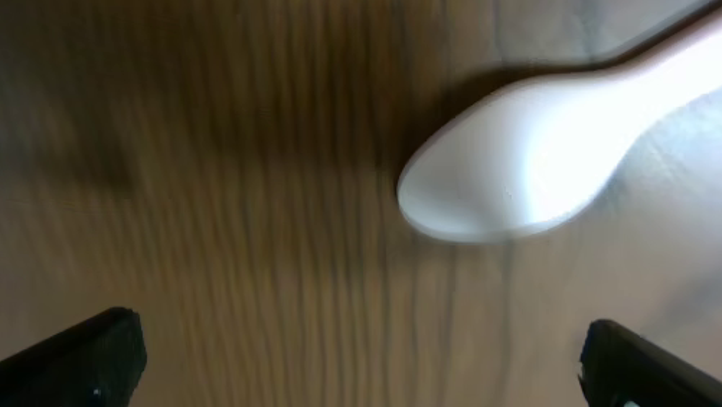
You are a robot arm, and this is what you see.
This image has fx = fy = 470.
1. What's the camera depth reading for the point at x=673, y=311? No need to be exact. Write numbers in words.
One hundred twenty-four millimetres.
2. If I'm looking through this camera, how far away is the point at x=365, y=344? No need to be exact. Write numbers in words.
One hundred forty-one millimetres.
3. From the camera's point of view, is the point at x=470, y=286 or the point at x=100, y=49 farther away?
The point at x=470, y=286.
